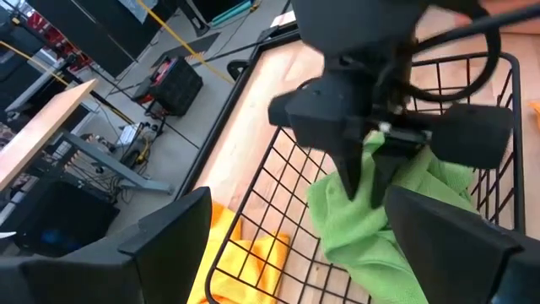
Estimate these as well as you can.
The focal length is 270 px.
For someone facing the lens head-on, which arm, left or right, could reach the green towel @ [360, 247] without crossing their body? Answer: left
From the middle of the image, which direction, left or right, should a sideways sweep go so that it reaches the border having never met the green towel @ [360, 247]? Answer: left
